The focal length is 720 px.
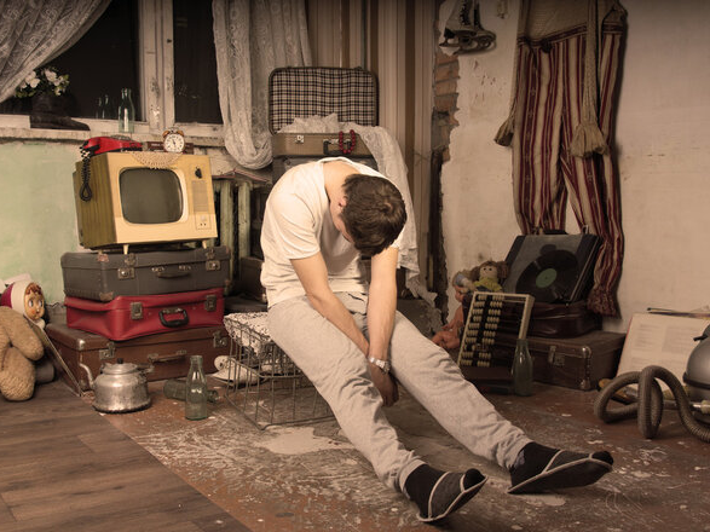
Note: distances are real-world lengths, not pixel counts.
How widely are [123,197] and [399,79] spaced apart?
2.05 meters

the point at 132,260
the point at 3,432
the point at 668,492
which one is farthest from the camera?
the point at 132,260

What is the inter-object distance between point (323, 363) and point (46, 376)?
6.10ft

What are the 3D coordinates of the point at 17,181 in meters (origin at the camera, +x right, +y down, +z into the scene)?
(-1.73, -0.43, 3.68)

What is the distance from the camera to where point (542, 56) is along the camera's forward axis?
380 cm

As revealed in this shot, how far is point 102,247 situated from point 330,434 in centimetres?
154

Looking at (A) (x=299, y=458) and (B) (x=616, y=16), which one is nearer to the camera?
(A) (x=299, y=458)

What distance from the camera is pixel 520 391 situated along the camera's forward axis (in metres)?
3.04

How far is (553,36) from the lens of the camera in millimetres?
3724

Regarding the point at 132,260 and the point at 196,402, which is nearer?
the point at 196,402

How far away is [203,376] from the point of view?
9.06 feet

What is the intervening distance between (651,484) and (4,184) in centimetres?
325

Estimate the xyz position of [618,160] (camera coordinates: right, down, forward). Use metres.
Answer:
(1.29, -0.52, 3.50)

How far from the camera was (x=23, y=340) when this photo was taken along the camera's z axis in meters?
3.17

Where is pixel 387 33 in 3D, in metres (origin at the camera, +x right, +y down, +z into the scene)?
(0.20, -1.46, 4.48)

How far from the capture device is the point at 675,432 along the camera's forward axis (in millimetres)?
2556

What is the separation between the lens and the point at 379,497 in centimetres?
196

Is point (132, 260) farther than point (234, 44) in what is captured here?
No

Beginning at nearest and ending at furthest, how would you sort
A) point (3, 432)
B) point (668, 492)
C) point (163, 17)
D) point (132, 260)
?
point (668, 492) < point (3, 432) < point (132, 260) < point (163, 17)

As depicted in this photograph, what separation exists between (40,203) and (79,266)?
2.27 ft

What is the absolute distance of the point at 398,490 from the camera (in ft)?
6.12

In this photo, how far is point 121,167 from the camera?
3171mm

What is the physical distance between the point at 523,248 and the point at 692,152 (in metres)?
0.95
